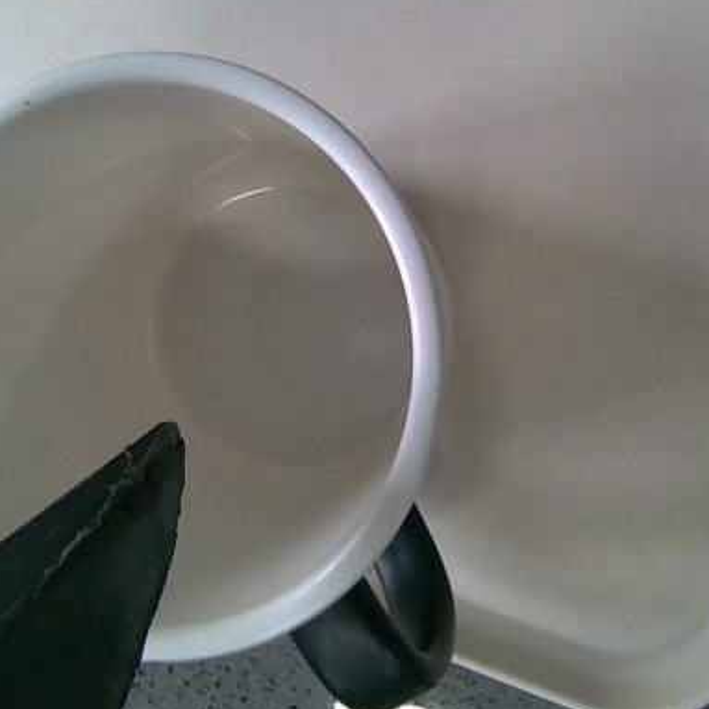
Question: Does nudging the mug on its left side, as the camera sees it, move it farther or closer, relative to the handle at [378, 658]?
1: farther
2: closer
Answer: 2: closer

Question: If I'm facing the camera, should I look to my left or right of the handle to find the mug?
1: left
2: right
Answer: 2: right

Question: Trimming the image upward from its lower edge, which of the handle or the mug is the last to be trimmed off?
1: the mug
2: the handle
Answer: 1: the mug

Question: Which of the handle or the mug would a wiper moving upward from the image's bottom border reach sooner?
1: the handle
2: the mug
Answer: 1: the handle

